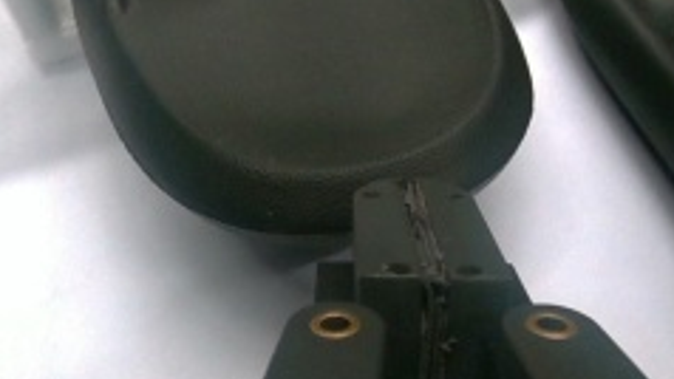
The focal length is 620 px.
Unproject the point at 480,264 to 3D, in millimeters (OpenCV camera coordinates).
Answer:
(19, 10, 81)

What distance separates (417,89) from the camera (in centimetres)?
12.0

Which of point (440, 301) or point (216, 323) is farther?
point (216, 323)

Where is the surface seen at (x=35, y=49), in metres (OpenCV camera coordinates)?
(-0.087, -0.040, 0.185)

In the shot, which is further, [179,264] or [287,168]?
[179,264]

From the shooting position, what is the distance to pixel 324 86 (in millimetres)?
120

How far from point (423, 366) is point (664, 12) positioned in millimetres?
134

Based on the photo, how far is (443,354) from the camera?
7.9 cm

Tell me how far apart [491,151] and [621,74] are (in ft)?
0.226

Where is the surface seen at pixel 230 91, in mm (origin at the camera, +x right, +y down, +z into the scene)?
(-19, -18, 115)

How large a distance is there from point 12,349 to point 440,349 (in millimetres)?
103

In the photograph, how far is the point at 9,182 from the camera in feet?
0.536

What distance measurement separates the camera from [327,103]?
0.117 metres

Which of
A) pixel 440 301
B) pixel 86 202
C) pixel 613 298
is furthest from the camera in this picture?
pixel 86 202

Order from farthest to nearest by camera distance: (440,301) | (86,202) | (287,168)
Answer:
1. (86,202)
2. (287,168)
3. (440,301)

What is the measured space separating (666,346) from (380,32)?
9.2 cm

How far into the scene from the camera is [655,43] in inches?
6.06

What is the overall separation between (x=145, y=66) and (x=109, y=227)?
5.5 cm

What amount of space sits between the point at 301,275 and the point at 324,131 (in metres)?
0.044

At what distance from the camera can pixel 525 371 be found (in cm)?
6.5

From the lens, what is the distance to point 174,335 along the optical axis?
0.444ft

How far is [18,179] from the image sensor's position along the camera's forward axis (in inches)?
6.44

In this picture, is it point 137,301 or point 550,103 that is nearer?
point 137,301
